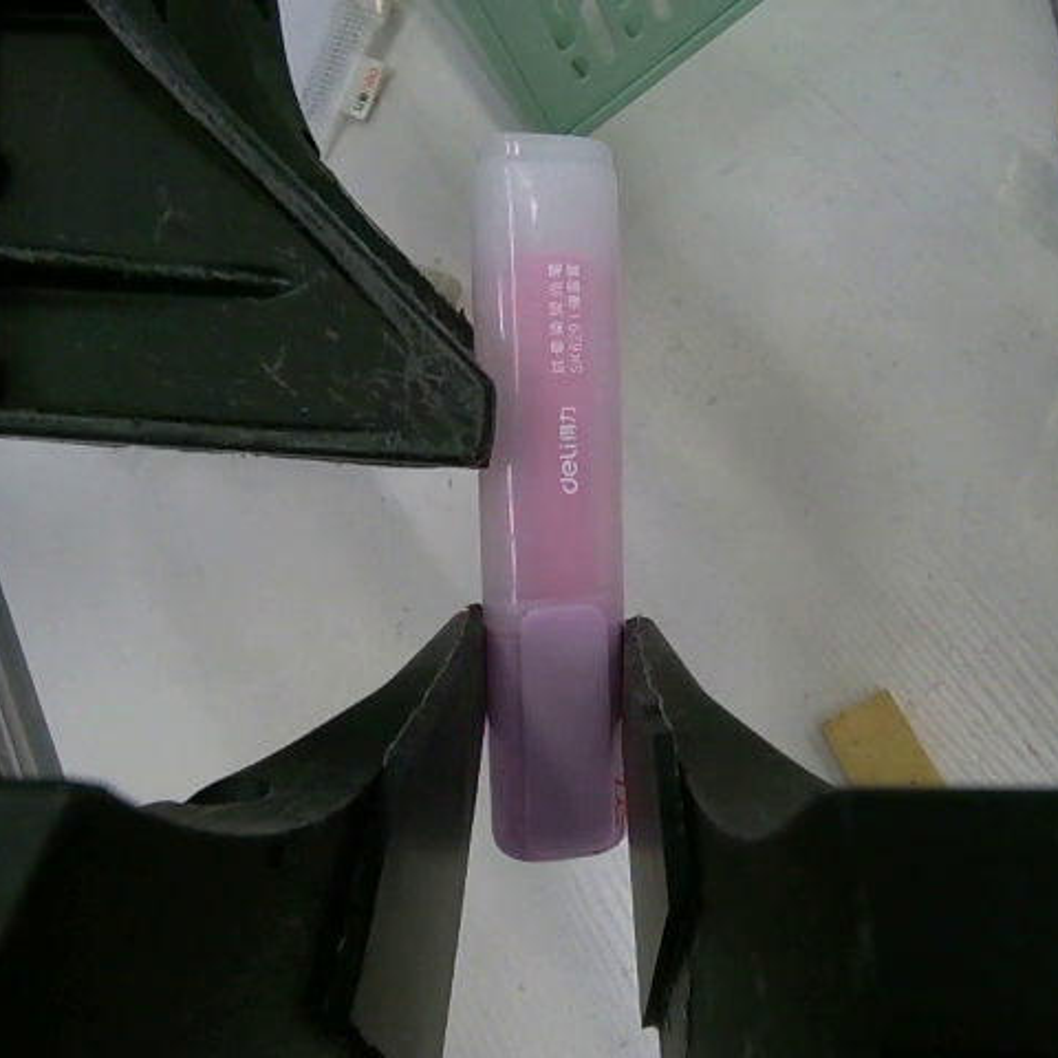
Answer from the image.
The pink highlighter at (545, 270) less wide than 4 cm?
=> Yes.
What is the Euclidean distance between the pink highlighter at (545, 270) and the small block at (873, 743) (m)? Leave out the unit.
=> 0.164
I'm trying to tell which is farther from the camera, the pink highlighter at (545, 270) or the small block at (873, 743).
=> small block
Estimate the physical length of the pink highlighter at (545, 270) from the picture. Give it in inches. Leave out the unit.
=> 4.5
